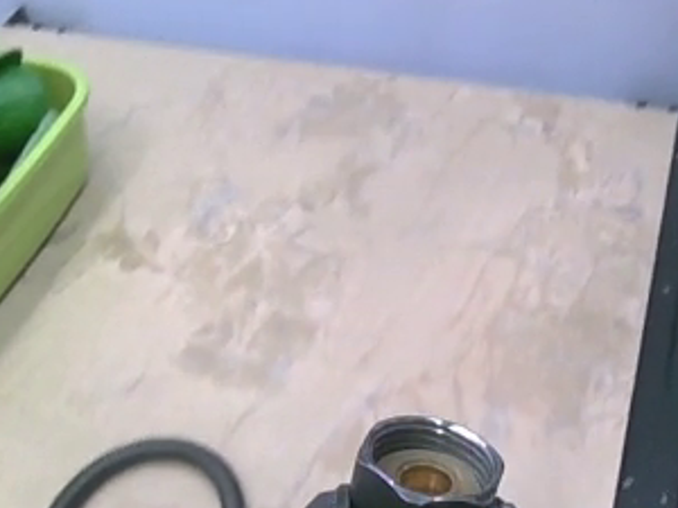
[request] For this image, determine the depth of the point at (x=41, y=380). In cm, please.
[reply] Approximately 59.7 centimetres.
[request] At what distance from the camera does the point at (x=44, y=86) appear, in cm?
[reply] The depth is 69.7 centimetres.
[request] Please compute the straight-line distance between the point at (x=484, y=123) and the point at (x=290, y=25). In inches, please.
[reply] approx 9.9 inches
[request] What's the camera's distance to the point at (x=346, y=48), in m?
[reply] About 0.916 metres from the camera.
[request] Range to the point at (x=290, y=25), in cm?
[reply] Roughly 92.7 centimetres.
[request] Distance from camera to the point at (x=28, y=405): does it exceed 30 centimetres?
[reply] yes
